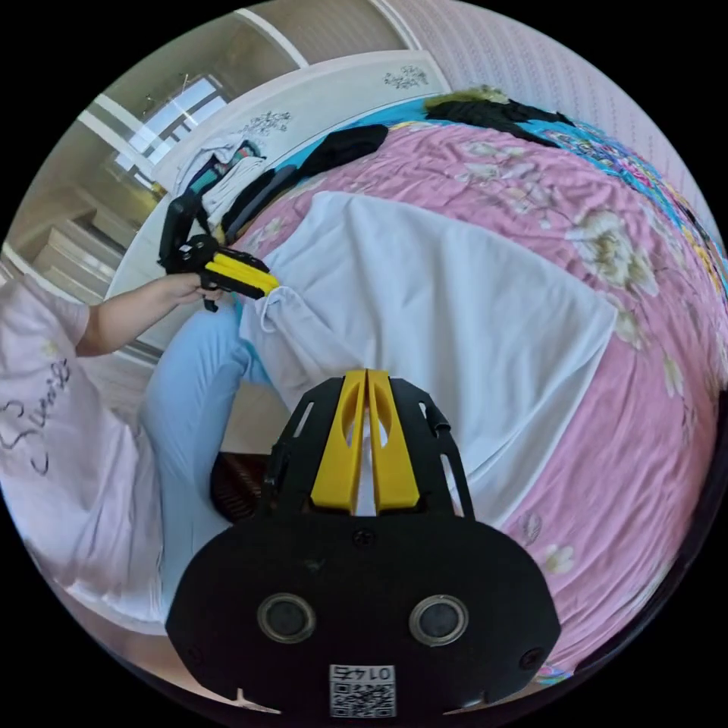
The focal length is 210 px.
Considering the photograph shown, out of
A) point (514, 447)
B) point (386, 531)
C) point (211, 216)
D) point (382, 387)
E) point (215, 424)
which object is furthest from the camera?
point (211, 216)

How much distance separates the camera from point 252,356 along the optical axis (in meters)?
0.461

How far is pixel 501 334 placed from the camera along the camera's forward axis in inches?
6.91

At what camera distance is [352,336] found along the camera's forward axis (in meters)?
0.235

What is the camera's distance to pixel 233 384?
0.438 m

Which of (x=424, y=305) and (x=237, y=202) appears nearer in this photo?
(x=424, y=305)

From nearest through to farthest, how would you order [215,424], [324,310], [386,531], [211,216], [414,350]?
[386,531] < [414,350] < [324,310] < [215,424] < [211,216]

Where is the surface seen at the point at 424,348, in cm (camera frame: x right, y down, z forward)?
(5.7, -2.2, 20.1)

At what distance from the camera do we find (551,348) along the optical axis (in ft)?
0.498

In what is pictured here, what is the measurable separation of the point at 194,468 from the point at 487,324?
1.671ft

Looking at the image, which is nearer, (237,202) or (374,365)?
(374,365)

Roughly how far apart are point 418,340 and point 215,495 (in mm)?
473

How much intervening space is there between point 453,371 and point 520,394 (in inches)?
2.53

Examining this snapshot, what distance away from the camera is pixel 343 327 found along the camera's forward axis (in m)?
0.243

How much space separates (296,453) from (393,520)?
1.61 inches

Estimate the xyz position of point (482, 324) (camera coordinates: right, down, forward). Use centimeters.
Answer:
(11.3, -4.5, 18.4)

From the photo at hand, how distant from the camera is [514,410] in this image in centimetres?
15.4

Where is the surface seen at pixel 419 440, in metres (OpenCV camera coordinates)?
(0.021, 0.026, 0.077)

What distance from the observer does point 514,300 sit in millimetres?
176

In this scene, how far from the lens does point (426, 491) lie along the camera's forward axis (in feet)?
0.196

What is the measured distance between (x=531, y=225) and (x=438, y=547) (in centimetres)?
36.7

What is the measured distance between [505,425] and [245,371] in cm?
51.3
